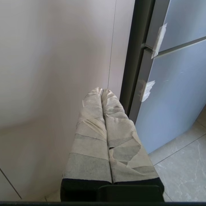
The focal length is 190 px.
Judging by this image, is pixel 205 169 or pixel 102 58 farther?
pixel 205 169

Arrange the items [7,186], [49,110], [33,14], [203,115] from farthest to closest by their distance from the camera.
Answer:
[203,115] → [7,186] → [49,110] → [33,14]

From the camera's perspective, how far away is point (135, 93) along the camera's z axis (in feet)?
2.404

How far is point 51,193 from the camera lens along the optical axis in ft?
3.041

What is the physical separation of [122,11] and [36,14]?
242 mm

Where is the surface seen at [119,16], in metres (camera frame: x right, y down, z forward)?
(0.043, -0.234, 0.510)

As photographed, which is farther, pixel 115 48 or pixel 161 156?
pixel 161 156

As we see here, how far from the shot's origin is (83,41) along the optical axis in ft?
1.573

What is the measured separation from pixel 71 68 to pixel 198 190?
1.043 metres

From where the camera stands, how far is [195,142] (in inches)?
52.25

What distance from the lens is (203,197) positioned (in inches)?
41.73

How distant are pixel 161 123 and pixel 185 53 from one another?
15.89 inches

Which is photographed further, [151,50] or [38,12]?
[151,50]

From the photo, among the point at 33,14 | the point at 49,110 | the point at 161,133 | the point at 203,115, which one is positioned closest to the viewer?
the point at 33,14

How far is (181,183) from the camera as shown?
1113 millimetres

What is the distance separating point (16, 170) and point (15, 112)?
10.40 inches

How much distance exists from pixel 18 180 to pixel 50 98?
0.372 m

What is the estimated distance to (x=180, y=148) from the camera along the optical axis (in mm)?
1284

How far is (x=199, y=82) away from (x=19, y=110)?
0.814 meters

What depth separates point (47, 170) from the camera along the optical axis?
2.480 feet

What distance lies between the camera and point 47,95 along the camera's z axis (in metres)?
0.504

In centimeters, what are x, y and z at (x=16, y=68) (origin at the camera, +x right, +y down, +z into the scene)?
(-19.2, -7.7, 39.8)

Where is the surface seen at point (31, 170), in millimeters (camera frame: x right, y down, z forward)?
(-271, 253, 673)
